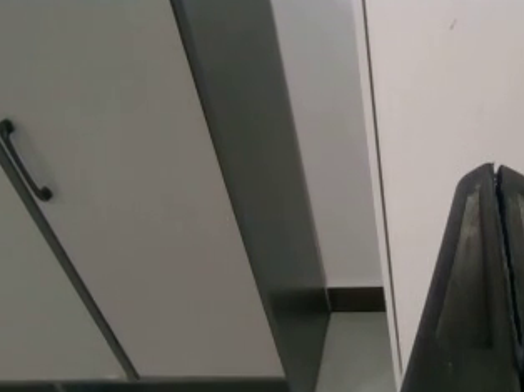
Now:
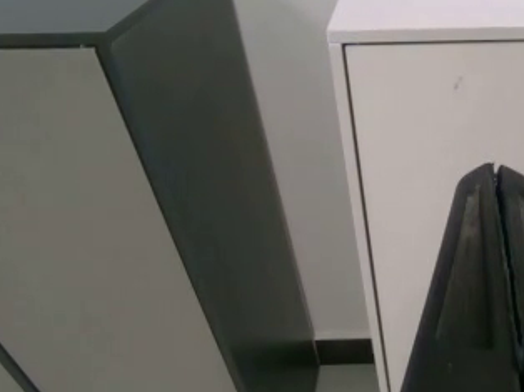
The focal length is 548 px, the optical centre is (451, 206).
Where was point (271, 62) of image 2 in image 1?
[296, 27]
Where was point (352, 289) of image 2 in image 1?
[362, 240]
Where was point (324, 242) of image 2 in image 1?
[337, 194]
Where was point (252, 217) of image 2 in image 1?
[278, 161]
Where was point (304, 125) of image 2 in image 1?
[323, 85]
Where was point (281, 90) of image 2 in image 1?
[303, 52]
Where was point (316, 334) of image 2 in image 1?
[328, 282]
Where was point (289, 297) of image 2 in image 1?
[306, 241]
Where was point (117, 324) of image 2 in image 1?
[167, 239]
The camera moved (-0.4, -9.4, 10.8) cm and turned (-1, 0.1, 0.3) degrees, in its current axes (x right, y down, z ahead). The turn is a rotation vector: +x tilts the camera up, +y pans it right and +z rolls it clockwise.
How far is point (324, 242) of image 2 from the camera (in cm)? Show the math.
Match in image 1: (337, 194)
Lens distortion: small
Without the rotation = (337, 194) rotated by (1, -0.1, -0.3) degrees = (336, 185)
Shift in y = 185 - 242 = -57 px
Pixels from centre = 185 - 206 = -21 px
Depth = (focal length * move down - pixels from centre * move ahead) / shift = (548 * (-9.4) - (-21) * 10.8) / (-57) = (-5151.2 - (-226.8)) / (-57) = -4924.4 / (-57) = 86.4 cm
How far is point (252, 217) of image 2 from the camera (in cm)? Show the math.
Match in image 1: (278, 161)
Lens distortion: small
Without the rotation = (278, 161) rotated by (1, -0.1, -0.3) degrees = (276, 152)
Shift in y = 152 - 217 = -65 px
Pixels from centre = 152 - 206 = -54 px
Depth = (focal length * move down - pixels from centre * move ahead) / shift = (548 * (-9.4) - (-54) * 10.8) / (-65) = (-5151.2 - (-583.2)) / (-65) = -4568 / (-65) = 70.3 cm
